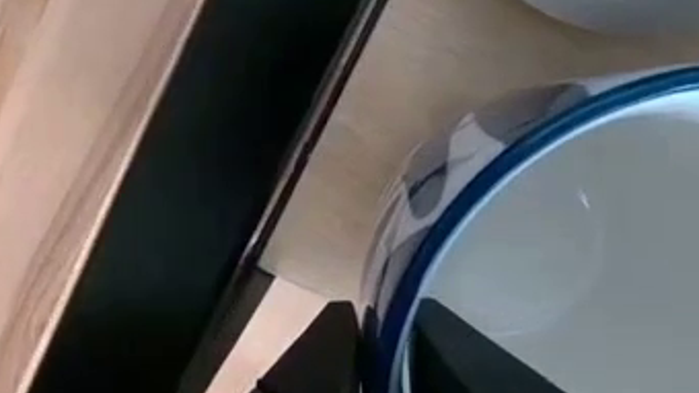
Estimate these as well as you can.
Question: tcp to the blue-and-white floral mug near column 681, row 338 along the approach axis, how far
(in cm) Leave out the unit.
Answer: 3.9

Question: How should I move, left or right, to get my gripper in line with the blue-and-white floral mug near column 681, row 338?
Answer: right

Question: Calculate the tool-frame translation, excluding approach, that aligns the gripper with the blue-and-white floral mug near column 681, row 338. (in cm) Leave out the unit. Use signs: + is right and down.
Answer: 7.3, 2.5

